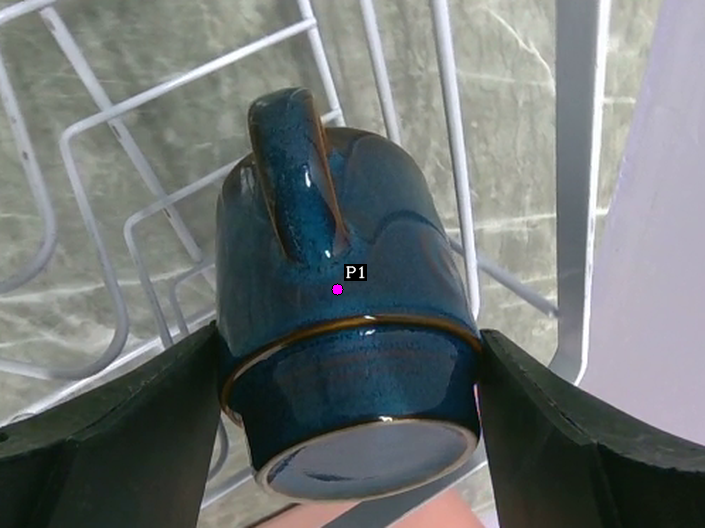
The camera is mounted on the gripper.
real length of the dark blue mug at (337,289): 0.095 meters
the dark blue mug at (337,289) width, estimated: 0.059 meters
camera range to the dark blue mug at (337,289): 0.115 meters
